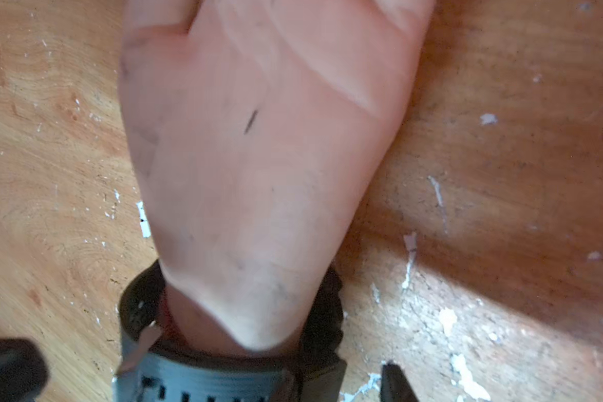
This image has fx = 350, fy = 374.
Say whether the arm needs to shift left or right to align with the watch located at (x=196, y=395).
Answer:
Left
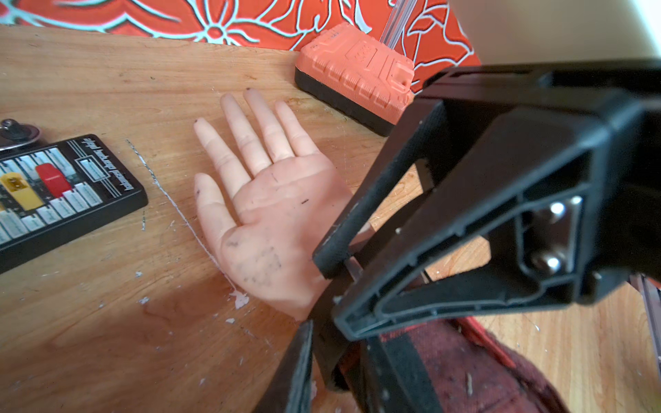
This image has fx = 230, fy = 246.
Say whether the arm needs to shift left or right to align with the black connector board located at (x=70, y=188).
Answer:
Left
